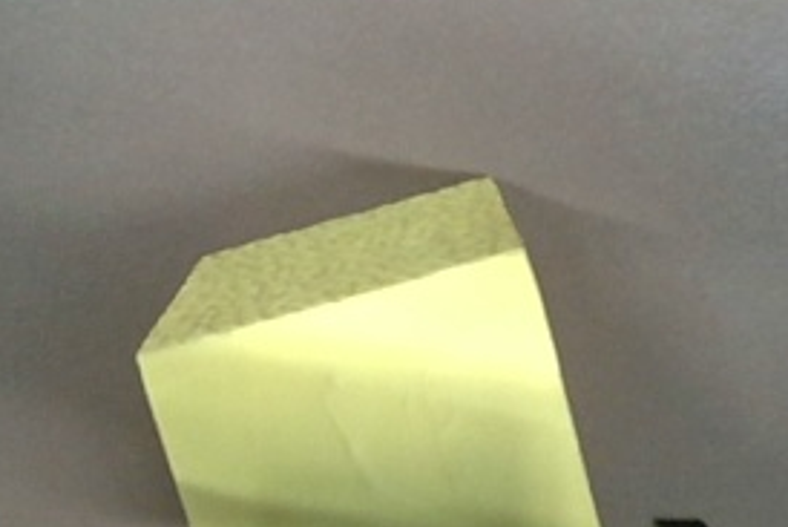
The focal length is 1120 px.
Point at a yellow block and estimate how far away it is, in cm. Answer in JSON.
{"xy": [355, 378], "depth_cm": 16.3}
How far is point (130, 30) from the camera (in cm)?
21.5
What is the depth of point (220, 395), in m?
0.164
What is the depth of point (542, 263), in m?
0.222
